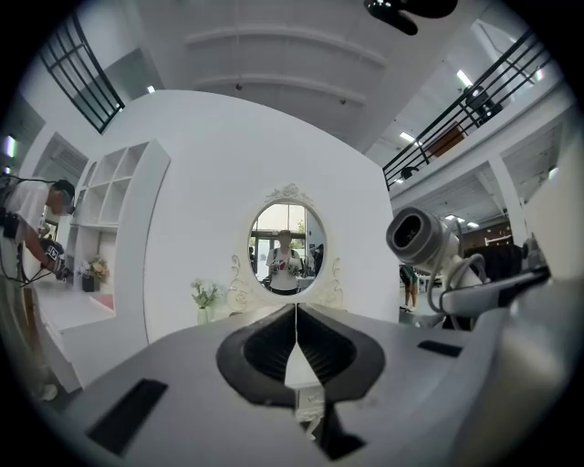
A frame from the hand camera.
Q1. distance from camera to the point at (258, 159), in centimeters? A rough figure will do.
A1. 88 cm

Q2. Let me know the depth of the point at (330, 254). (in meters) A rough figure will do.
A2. 0.79 m

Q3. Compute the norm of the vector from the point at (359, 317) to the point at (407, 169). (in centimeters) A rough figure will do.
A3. 388 cm

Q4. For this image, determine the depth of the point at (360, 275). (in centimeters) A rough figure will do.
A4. 82 cm

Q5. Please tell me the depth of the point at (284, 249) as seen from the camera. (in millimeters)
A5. 833 mm

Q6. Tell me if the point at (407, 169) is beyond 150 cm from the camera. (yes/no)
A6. yes

